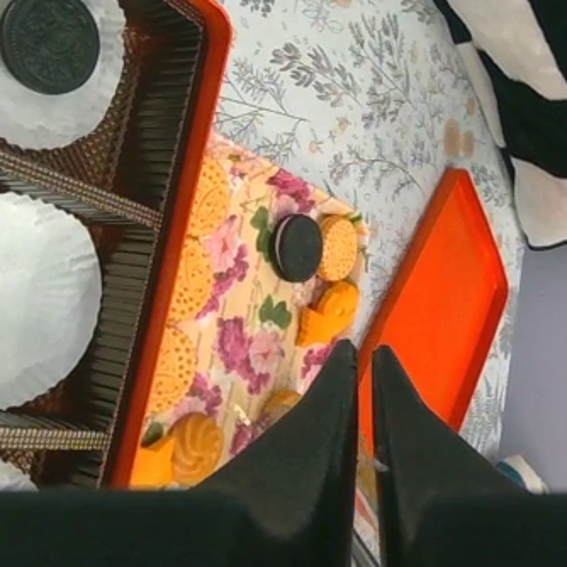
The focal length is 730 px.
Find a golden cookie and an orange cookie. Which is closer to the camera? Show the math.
Golden cookie: at (216, 187), depth ≈ 42.5 cm
Orange cookie: at (340, 233), depth ≈ 53.7 cm
Depths: 42.5 < 53.7
Answer: golden cookie
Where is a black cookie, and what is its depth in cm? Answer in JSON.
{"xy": [46, 22], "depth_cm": 31.9}
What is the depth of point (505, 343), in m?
0.90
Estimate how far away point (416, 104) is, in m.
0.66
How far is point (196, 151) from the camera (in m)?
0.35
